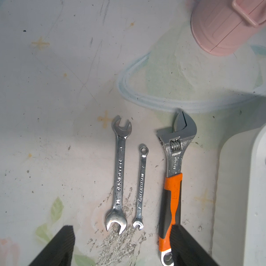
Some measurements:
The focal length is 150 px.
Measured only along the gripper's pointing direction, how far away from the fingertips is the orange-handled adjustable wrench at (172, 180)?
The remaining forward travel before the fingers are even with the orange-handled adjustable wrench at (172, 180) is 10.0 cm.
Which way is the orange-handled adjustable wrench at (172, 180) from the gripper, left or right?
To center on the orange-handled adjustable wrench at (172, 180), the arm must translate right.
